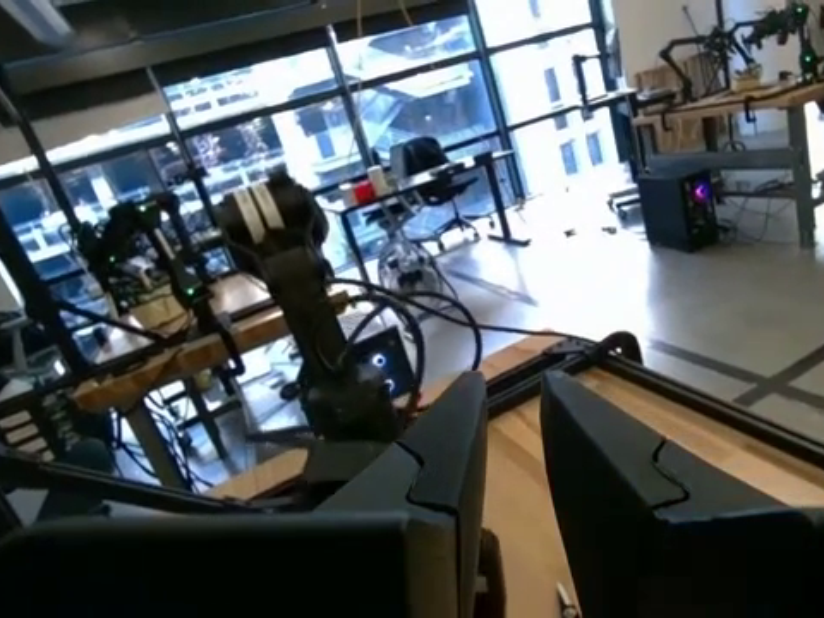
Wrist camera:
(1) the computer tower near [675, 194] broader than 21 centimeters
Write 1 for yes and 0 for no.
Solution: 1
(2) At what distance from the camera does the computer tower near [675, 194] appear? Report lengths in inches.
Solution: 136.0 inches
